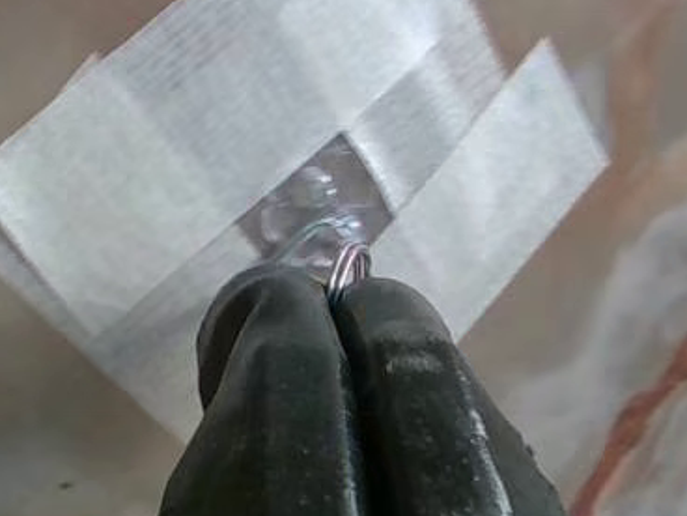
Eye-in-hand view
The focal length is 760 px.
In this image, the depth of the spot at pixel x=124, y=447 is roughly 0.128 m.
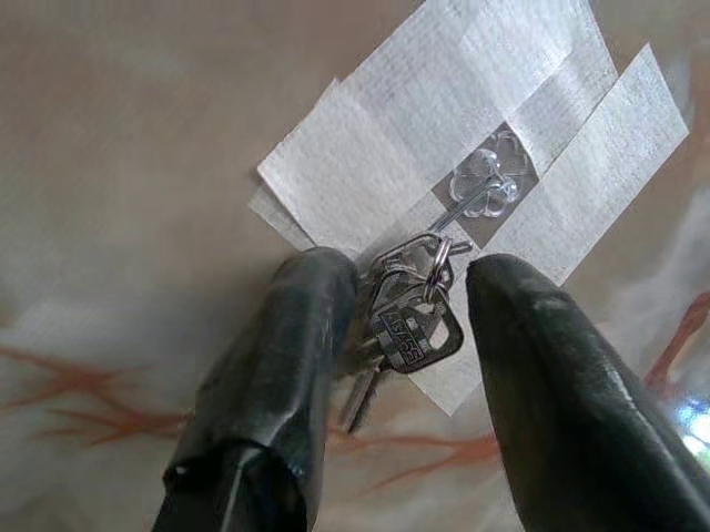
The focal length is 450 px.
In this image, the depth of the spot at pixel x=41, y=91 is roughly 0.078 m.
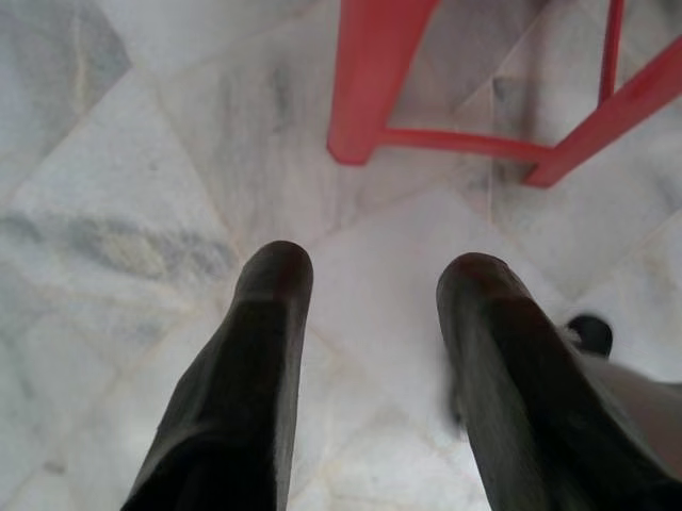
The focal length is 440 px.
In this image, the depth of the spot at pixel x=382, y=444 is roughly 0.636 m.
